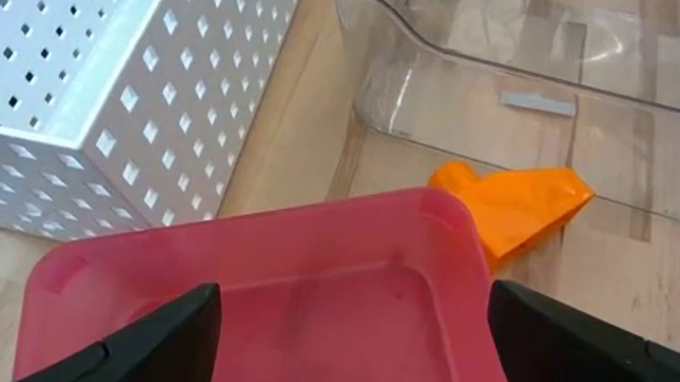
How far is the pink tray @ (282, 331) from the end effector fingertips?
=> 0.138 m
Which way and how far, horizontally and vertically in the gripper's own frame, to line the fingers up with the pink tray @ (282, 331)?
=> left 0.028 m, down 0.081 m
